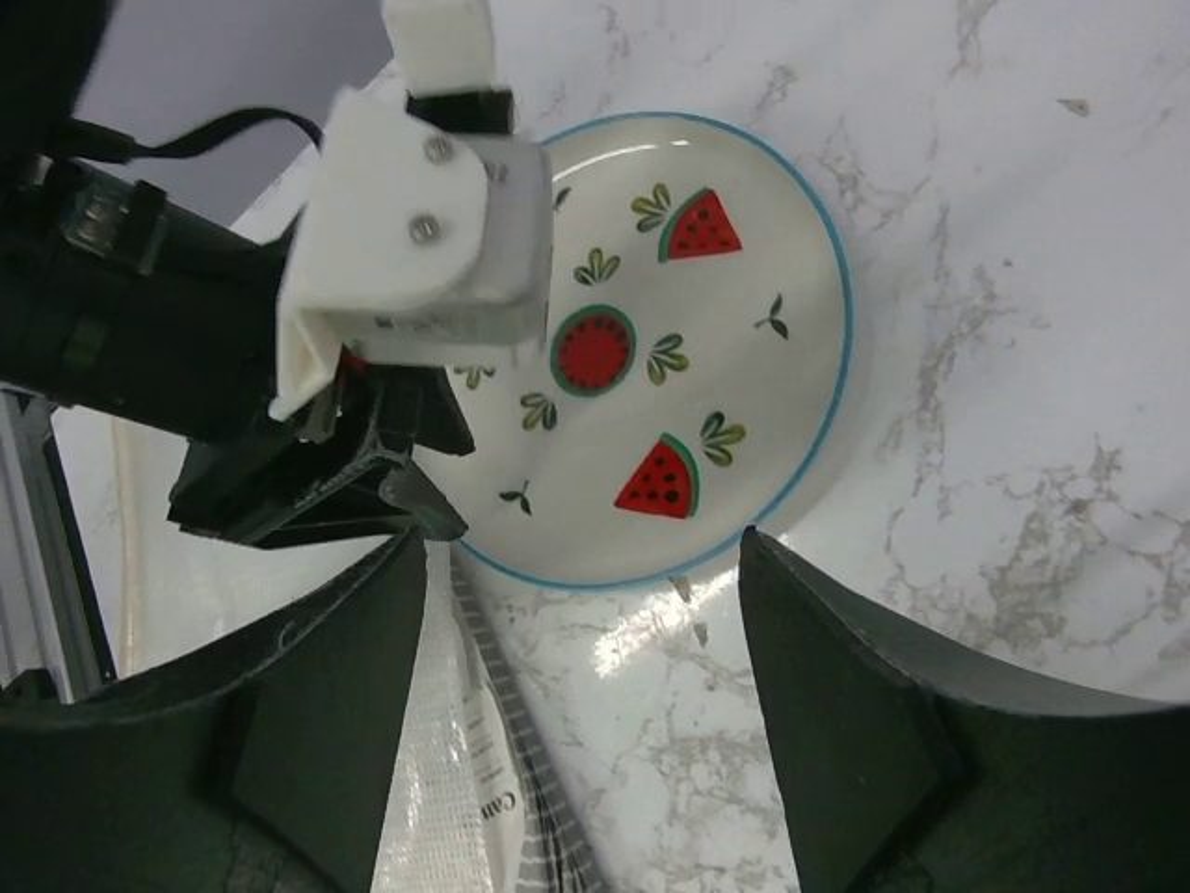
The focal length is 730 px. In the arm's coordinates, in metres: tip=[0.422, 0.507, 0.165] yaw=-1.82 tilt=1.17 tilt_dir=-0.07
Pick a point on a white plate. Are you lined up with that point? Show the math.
White plate: at (700, 298)
Going straight down, the gripper lands at: (734, 594)
Error right in the image ≈ -0.005 m
Error up in the image ≈ 0.122 m
Image right, in the arm's axes = (cos(yaw), sin(yaw)) = (cos(-1.82), sin(-1.82)) = (-0.247, -0.969)
Image up, in the arm's axes = (-sin(yaw), cos(yaw)) = (0.969, -0.247)
Move = error right · image right + error up · image up = -0.005 · (-0.247, -0.969) + 0.122 · (0.969, -0.247) = (0.119, -0.025) m
Goal = tip + move = (0.422, 0.507) + (0.119, -0.025) = (0.541, 0.482) m
Distance to move = √(0.119² + (-0.025)²) = 0.122 m
Lined up (within 0.02 m)? 0.122 ≥ 0.02, so no
